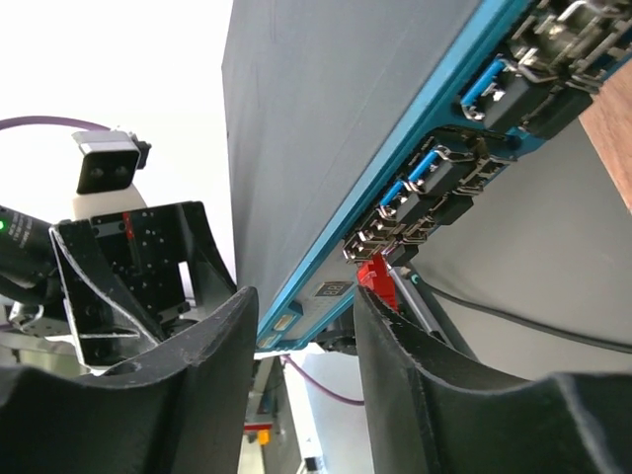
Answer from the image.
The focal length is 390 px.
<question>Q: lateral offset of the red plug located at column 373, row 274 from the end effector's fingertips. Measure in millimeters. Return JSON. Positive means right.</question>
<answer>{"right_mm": 26}</answer>
